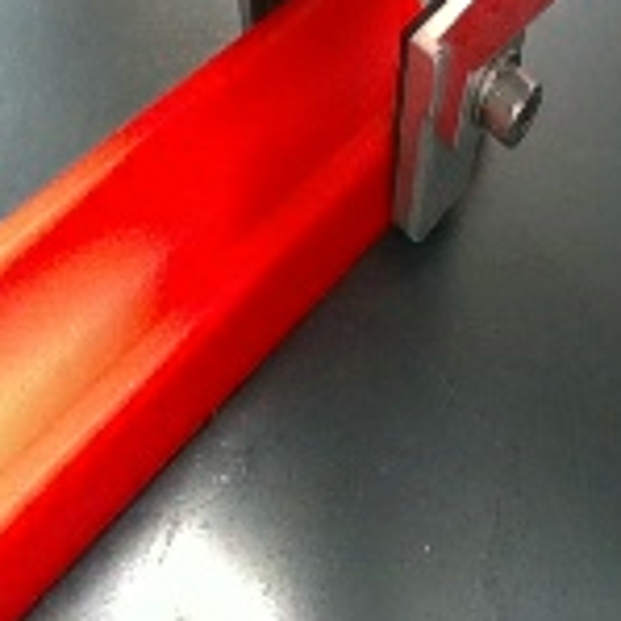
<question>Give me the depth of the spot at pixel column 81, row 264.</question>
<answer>Approx. 4.8 inches</answer>
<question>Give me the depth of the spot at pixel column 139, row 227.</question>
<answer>Approx. 5.0 inches</answer>
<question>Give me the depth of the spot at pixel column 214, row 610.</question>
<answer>Approx. 4.4 inches</answer>
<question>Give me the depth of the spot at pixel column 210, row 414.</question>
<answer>Approx. 4.9 inches</answer>
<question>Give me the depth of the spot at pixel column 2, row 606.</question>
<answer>Approx. 4.4 inches</answer>
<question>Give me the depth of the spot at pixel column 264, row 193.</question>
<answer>Approx. 5.0 inches</answer>
